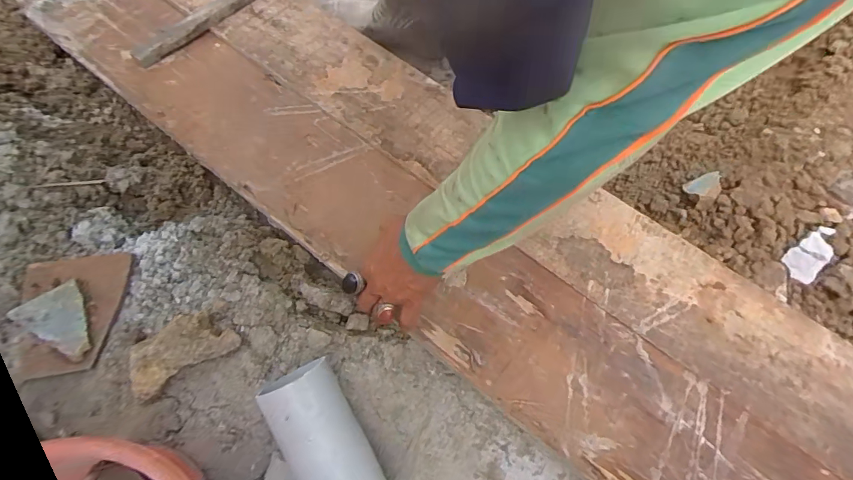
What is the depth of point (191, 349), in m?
0.54
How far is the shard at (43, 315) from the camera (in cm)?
56.7
